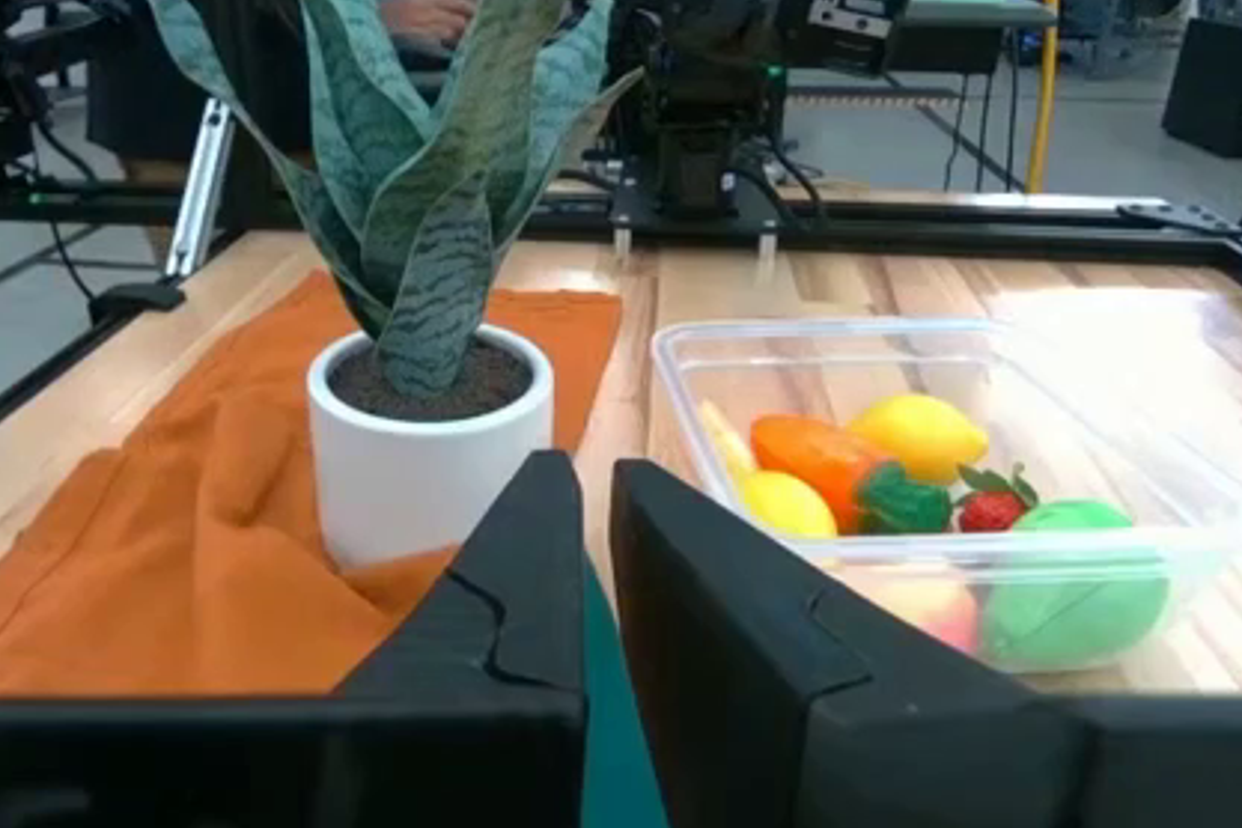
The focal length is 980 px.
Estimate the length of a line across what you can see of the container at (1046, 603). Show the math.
Actual span ≈ 19.6 cm
Opposite edges: (725, 322), (1190, 600)
Span in the image = sqrt((1190 - 725)^2 + (600 - 322)^2) = 542 px
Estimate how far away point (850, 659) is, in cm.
6.4
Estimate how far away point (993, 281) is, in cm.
66.4
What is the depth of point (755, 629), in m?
0.068
